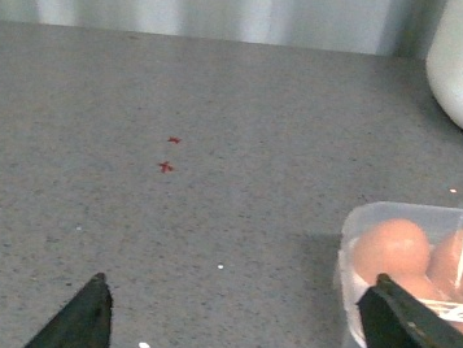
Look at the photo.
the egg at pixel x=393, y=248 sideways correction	right by 10.7 cm
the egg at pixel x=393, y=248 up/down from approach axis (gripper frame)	down by 10.7 cm
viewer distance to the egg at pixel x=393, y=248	29.0 cm
